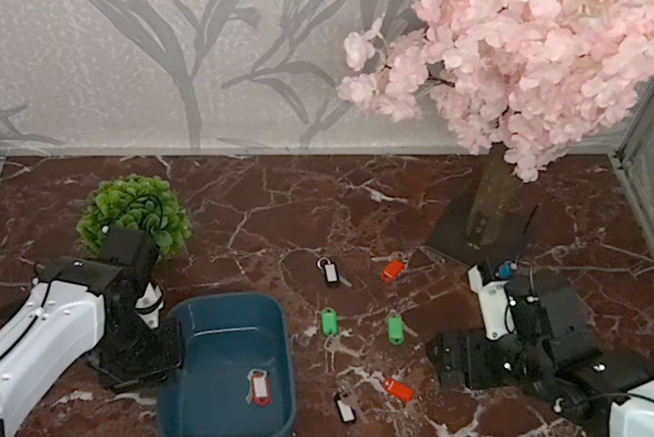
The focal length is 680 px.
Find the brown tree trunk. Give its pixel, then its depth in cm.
(483, 225), 105.4 cm
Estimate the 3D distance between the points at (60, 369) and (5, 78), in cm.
73.5
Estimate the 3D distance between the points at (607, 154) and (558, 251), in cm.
27.4
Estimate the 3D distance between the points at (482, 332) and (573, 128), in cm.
25.3
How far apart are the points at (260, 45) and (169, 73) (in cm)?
16.4
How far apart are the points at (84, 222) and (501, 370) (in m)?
0.602
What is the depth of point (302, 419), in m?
0.918
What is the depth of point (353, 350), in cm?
98.1
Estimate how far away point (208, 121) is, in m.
1.223
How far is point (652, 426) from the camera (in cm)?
54.7
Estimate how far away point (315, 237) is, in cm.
112.1
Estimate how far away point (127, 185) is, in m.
0.999
